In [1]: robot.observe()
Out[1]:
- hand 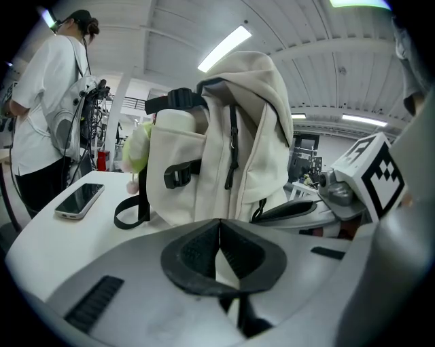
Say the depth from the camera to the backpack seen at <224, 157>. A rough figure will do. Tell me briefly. Depth: 0.14m.
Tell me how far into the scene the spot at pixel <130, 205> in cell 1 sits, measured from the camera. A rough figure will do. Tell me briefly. 0.19m.
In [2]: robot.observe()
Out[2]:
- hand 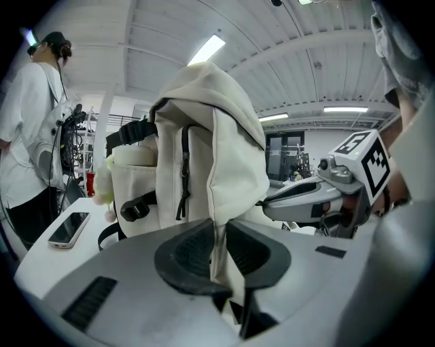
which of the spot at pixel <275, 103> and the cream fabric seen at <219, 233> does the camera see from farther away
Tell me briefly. The spot at pixel <275, 103>, by depth.
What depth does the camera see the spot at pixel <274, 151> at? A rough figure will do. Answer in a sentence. I'd say 4.80m.
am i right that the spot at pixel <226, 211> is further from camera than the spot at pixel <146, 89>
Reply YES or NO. NO.
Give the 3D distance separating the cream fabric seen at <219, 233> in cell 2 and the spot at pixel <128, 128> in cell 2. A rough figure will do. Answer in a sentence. They're about 0.19m apart.
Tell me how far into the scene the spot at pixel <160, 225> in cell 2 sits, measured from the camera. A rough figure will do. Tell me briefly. About 0.14m.
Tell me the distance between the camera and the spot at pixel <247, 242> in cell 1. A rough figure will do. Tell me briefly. Looks like 0.07m.
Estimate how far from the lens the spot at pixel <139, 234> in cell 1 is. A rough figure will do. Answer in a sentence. It's 0.14m away.
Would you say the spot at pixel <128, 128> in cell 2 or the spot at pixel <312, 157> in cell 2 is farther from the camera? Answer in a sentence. The spot at pixel <312, 157> in cell 2, it's more distant.
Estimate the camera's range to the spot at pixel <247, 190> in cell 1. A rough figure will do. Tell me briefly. 0.12m or so.
